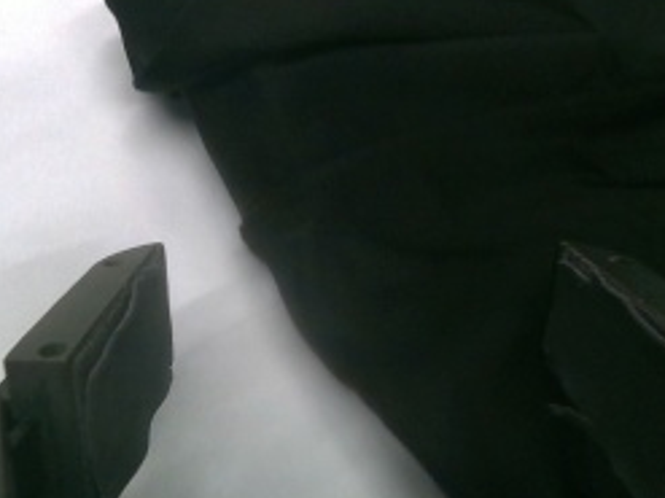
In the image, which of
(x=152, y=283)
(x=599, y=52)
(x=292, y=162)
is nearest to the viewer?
(x=152, y=283)

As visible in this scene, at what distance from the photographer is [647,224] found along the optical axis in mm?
123

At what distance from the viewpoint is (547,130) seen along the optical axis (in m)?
0.124

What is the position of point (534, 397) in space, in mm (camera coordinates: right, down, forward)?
(32, 24, 96)

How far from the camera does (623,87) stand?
0.431 feet

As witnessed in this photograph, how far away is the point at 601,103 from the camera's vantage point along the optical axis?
12.9 centimetres

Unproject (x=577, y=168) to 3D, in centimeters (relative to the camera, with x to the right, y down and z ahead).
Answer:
(5.1, -1.7, 12.5)

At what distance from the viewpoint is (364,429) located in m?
0.117

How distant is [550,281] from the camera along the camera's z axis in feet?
0.353

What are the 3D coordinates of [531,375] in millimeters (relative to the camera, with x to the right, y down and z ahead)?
(33, 21, 98)

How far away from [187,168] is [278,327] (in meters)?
0.043

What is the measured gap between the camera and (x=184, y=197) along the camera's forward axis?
130 mm

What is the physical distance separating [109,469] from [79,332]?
17 mm

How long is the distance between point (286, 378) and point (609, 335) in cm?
6.1

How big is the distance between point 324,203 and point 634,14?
94 millimetres

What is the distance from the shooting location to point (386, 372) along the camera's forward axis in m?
0.096

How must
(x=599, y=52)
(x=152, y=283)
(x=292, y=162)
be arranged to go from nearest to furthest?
1. (x=152, y=283)
2. (x=292, y=162)
3. (x=599, y=52)

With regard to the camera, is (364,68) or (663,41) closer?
(364,68)

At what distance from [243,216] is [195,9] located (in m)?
0.042

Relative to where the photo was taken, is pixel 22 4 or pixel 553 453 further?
pixel 22 4

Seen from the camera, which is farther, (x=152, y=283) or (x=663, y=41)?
(x=663, y=41)

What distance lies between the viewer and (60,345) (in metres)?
0.066

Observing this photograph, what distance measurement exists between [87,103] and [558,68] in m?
0.106
